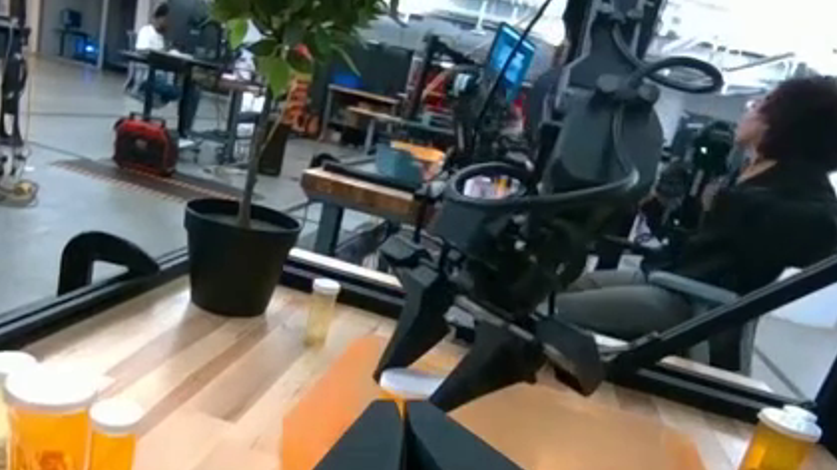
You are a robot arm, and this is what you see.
A card covers exactly one half of the image, right or left. Which half must it be if the orange medicine bottle at column 114, row 415 is showing?
[A] right
[B] left
-> [A] right
Would the NumPy slice img[:, img.shape[1] // 2:] include the orange medicine bottle at column 114, row 415?
[A] no
[B] yes
-> [A] no
